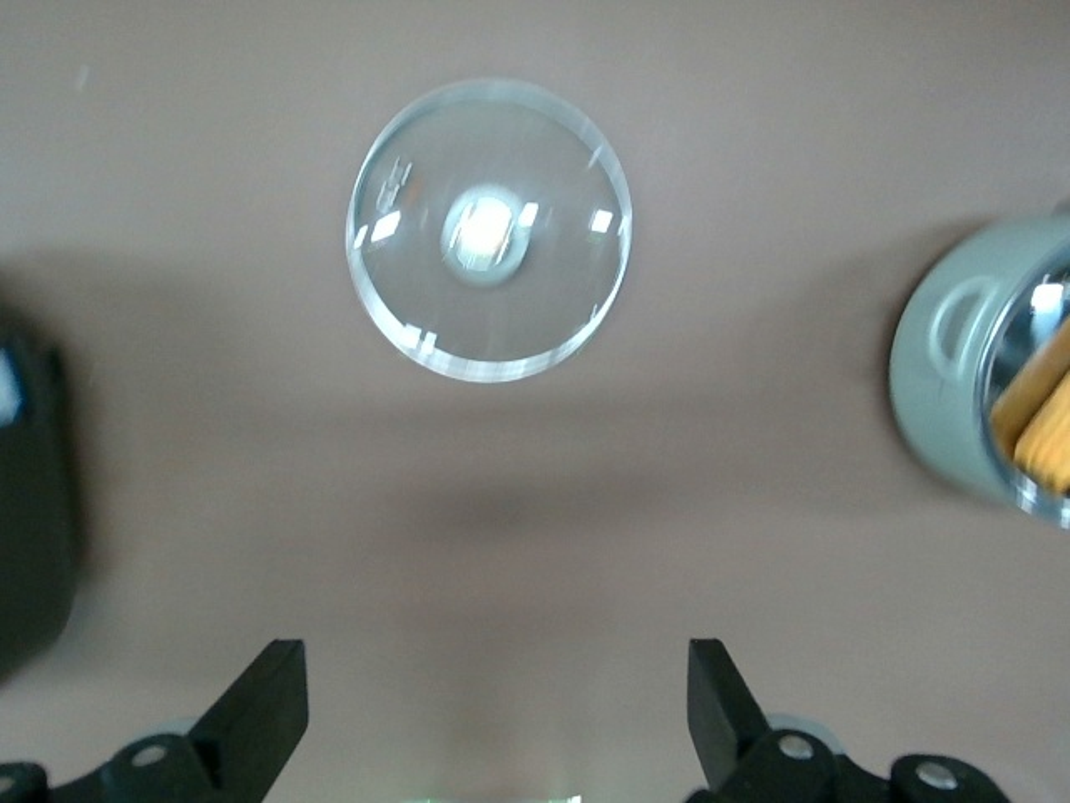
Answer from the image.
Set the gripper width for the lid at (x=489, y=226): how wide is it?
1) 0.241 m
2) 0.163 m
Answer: 1) 0.241 m
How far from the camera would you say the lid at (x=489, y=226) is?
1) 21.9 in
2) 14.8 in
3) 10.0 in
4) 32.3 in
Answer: 1) 21.9 in
